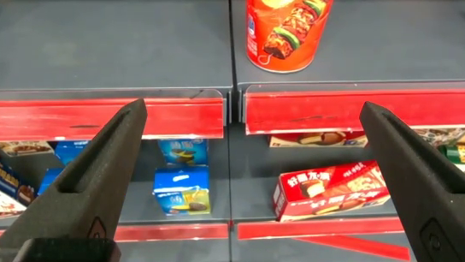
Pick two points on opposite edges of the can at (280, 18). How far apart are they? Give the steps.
Physical size ≈ 6.2 cm
Edge pixels: (246, 18), (326, 18)
Apparent size = 326 - 246 = 80 px
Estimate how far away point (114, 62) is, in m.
0.265
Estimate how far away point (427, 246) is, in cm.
8.2
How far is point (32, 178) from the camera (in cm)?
49.8
